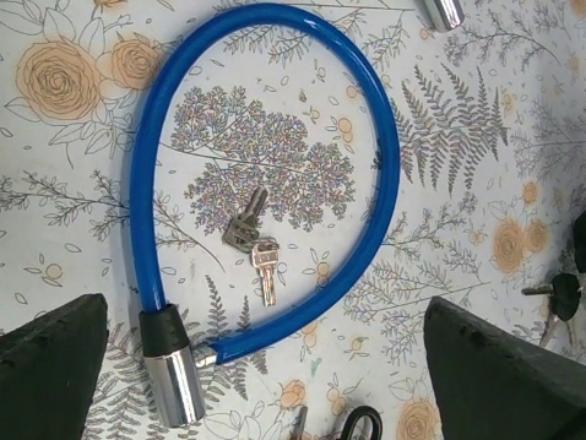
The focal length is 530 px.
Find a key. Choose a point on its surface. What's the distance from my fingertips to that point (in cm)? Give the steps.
Where the fingertips would meet: at (260, 307), depth: about 14.9 cm
Key: at (242, 229), depth: about 30.7 cm
Ahead = object depth - fingertip depth = 30.7 - 14.9 = 15.8 cm
Right of the fingertips: about -1.3 cm
Down from the fingertips: about -2.5 cm
Distance = sqrt(ahead^2 + right^2 + down^2) = sqrt(15.8^2 + (-1.3)^2 + (-2.5)^2) = 16.0 cm
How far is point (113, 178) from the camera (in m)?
0.269
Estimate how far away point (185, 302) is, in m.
0.290
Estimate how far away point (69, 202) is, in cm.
25.8
